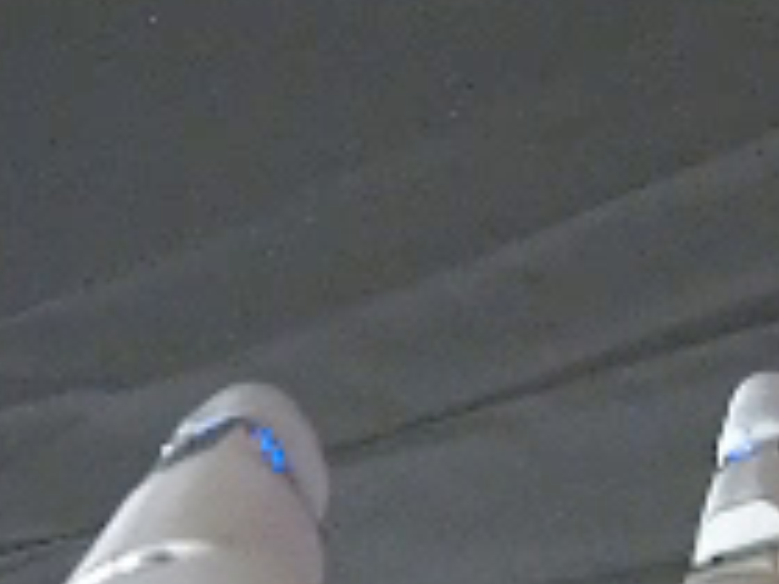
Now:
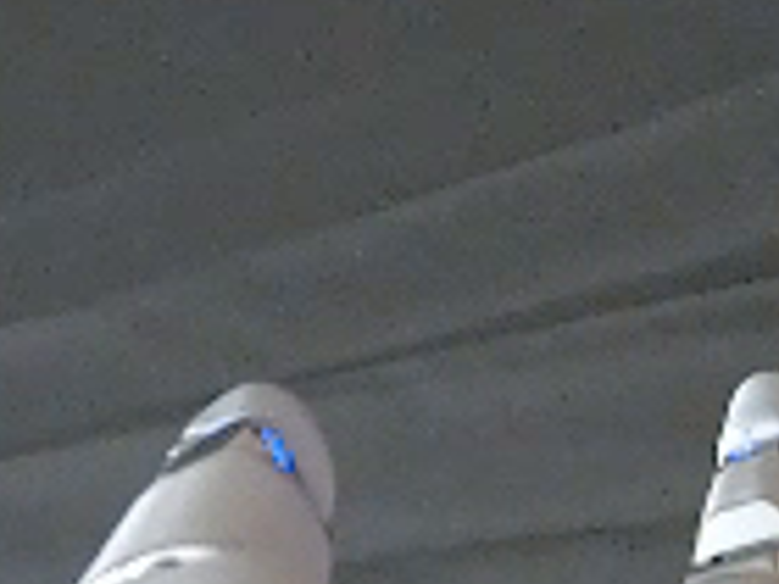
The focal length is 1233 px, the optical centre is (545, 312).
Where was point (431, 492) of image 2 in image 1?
[558, 525]
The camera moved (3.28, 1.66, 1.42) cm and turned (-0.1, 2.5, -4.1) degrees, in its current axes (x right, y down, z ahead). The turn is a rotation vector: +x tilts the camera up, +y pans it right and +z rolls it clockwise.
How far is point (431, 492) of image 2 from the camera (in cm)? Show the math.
Match in image 1: (558, 525)
Lens distortion: small, but non-square pixels can throw off triangulation
Depth: about 68.6 cm
